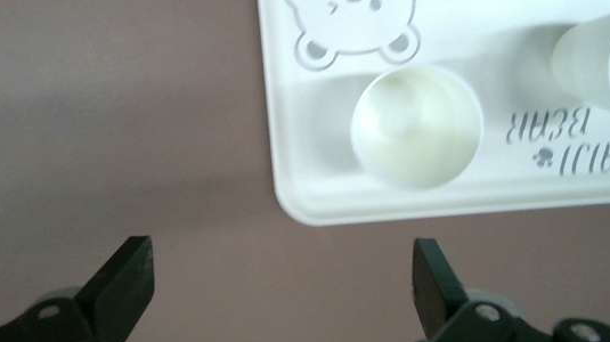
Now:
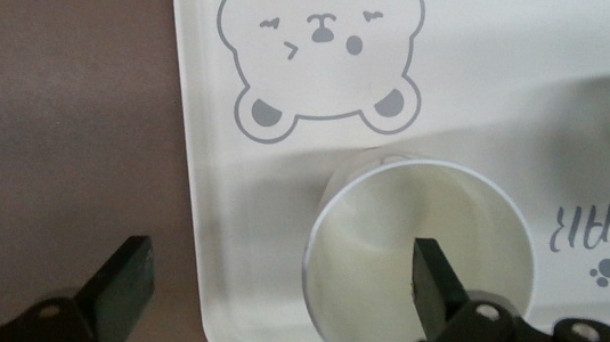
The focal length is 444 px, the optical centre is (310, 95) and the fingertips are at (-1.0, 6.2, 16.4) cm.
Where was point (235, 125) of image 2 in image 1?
[295, 58]
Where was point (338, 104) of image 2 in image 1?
[364, 44]
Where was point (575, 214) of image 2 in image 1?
[523, 118]
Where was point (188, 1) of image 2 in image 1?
out of view
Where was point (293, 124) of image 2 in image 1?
[334, 58]
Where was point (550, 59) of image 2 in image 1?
[507, 13]
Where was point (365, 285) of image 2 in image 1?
[383, 156]
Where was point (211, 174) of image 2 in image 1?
[280, 91]
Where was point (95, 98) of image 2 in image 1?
[198, 43]
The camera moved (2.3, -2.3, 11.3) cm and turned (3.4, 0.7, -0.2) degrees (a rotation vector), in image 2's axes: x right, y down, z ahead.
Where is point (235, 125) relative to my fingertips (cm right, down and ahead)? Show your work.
In image 1: (295, 58)
Lens distortion: small
Corrected for the turn = (295, 58) rotated by (-3.4, -0.7, 0.2) degrees = (290, 84)
Disparity in x = 290 - 235 = 55 px
Pixels from centre = 290 - 310 = -20 px
Depth = (focal length * move right - pixels from centre * move ahead) / disparity = (444 * 2.3 - (-20) * 11.3) / 55 = (1021.2 - (-226)) / 55 = 1247.2 / 55 = 22.7 cm
Right of the camera = (x - centre x) * depth / focal length = (235 - 310) * 22.7 / 444 = -3.8 cm
Down from the camera = (y - centre y) * depth / focal length = (125 - 95) * 22.7 / 444 = 1.5 cm
Offset = (right, down, depth) - fingertips = (-3.8, 1.5, 22.7) - (-1.0, 6.2, 16.4) = (-2.8, -4.7, 6.3) cm
Between the fingers? no
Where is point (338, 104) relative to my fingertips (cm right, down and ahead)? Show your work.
In image 1: (364, 44)
Lens distortion: small
Corrected for the turn = (364, 44) rotated by (-3.4, -0.7, 0.2) degrees = (358, 71)
Disparity in y = 71 - 104 = -33 px
Pixels from centre = 71 - 95 = -24 px
Depth = (focal length * move down - pixels from centre * move ahead) / disparity = (444 * (-2.3) - (-24) * 11.3) / (-33) = (-1021.2 - (-271.2)) / (-33) = -750 / (-33) = 22.7 cm
Right of the camera = (x - centre x) * depth / focal length = (338 - 310) * 22.7 / 444 = 1.4 cm
Down from the camera = (y - centre y) * depth / focal length = (104 - 95) * 22.7 / 444 = 0.5 cm
Offset = (right, down, depth) - fingertips = (1.4, 0.5, 22.7) - (-1.0, 6.2, 16.4) = (2.4, -5.7, 6.3) cm
Between the fingers? no
